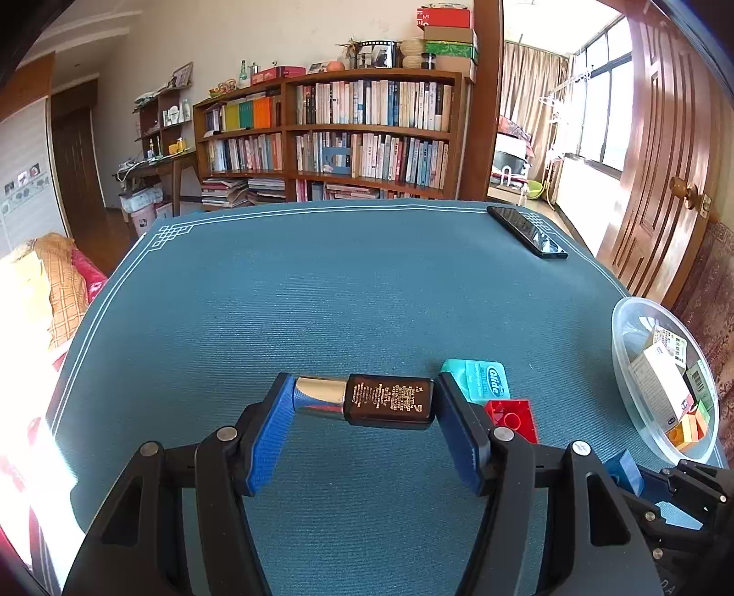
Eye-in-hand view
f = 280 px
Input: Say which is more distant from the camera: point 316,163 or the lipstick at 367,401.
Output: Looks like point 316,163.
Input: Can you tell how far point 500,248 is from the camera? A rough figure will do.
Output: Approximately 359 mm.
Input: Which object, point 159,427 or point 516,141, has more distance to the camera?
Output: Point 516,141 is the more distant one.
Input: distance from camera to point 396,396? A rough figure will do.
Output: Close to 105 mm.
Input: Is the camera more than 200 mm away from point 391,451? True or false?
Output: false
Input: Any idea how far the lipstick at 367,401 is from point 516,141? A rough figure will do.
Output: My estimate is 4820 mm.
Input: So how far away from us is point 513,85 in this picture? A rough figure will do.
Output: About 2973 mm.
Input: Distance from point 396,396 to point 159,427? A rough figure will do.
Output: It comes to 171 mm.
